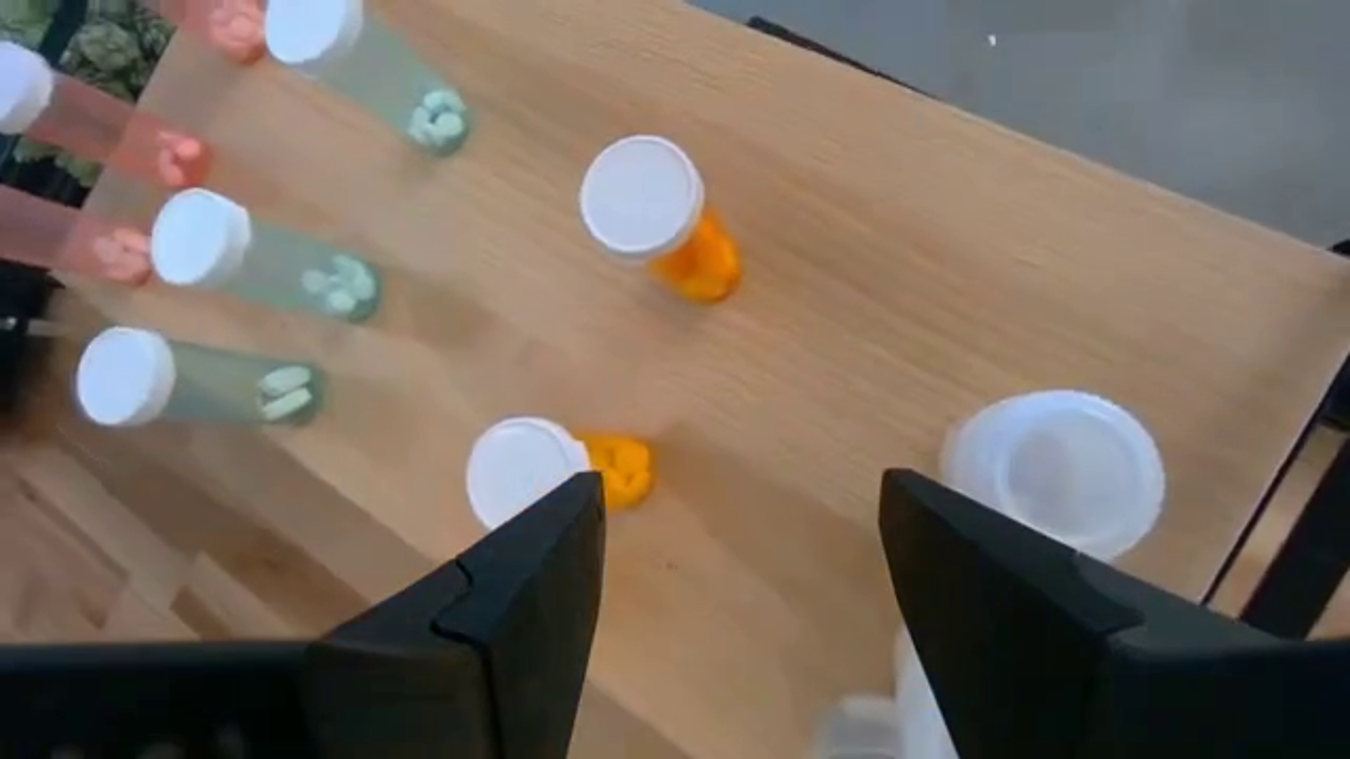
Input: Based on this photo, what's the distance between the orange bottle @ (648, 218) and the pink bottle @ (58, 239)? Use cm. No need to be exact. Digits only.
Output: 24
Input: Determine the physical width of the orange bottle @ (648, 218). Use cm. No need to be exact. Digits only.
Output: 2
Input: How far is the orange bottle @ (648, 218) from where the picture was taken? Use cm. No need to be exact. Digits only.
Output: 14
